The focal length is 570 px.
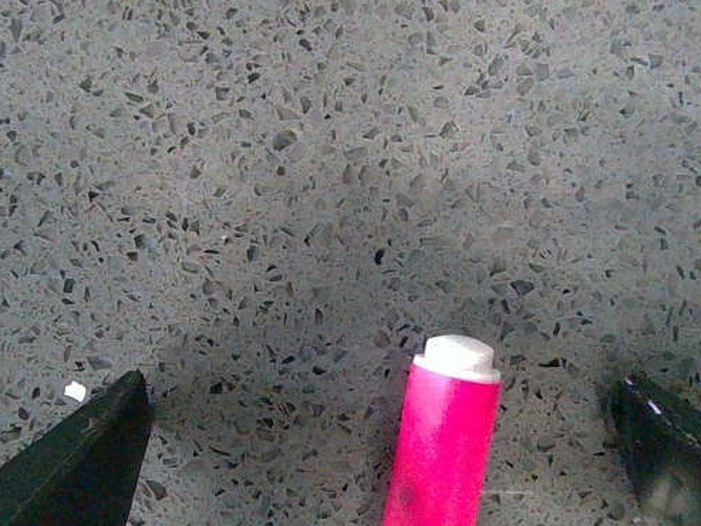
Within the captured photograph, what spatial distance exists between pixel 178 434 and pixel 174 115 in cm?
6.1

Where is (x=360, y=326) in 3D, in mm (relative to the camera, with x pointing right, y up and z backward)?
(2, -12, -105)

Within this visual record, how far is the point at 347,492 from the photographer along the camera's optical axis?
10.4 cm

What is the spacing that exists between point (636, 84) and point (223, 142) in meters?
0.08

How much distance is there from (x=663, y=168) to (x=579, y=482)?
0.06 m

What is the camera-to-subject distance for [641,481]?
0.09m

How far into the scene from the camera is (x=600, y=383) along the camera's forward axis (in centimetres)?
10.5

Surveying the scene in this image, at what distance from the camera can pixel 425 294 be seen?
106 millimetres

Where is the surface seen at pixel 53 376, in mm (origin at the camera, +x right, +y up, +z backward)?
(-57, -22, -105)

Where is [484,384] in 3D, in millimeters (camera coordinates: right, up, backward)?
(22, -20, -92)

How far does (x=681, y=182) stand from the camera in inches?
4.18

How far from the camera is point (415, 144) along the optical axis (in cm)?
10.7

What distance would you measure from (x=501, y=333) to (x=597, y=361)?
1.8 centimetres

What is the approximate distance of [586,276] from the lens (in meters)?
0.10

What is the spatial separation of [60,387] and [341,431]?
0.05 metres

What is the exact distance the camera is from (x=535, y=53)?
0.11m

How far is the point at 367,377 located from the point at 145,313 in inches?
1.71

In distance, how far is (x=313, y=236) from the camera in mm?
106
